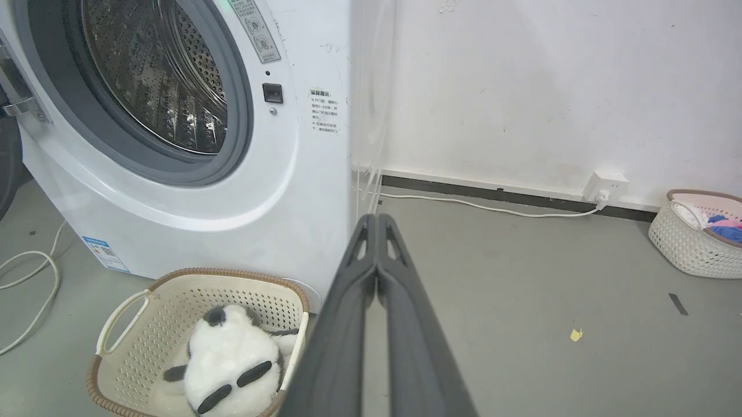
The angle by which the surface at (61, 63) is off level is 79°.
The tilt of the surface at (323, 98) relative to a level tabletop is 86°.
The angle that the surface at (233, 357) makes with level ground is 7°.
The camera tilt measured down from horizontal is 41°.
